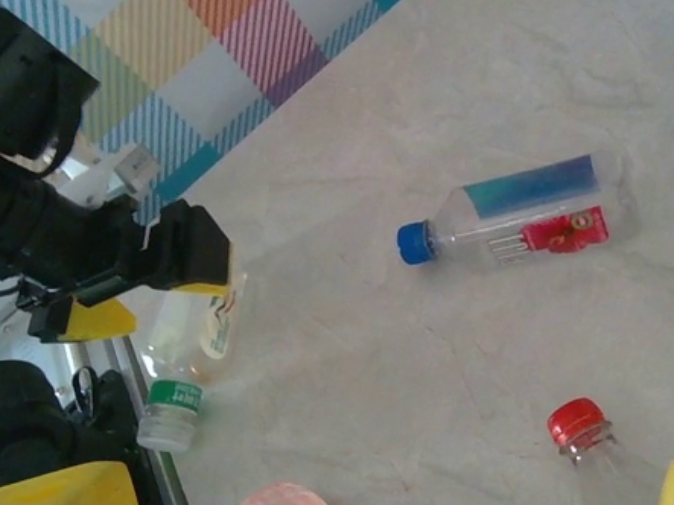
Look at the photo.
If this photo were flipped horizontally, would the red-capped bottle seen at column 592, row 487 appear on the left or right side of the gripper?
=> Left
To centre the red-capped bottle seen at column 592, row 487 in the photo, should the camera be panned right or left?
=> Right
